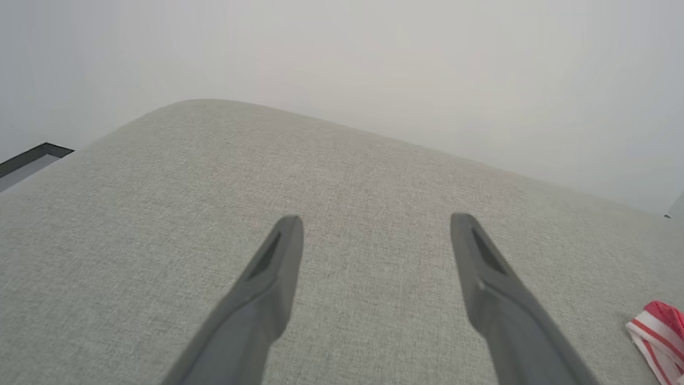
### How far do you reckon the spot at pixel (37, 266) is from the spot at pixel (351, 168)? Measure in centimetres.
About 25.1cm

### How far do you reckon the spot at pixel (375, 89) is from the spot at pixel (81, 17)? Measure in centimetres.
About 53.4cm

### How far do you reckon the spot at pixel (537, 244) is from the spot at pixel (181, 114)? Measure in centimetres.
About 41.0cm

### depth from camera for the spot at pixel (351, 168)
Measure in centimetres.
About 38.1cm

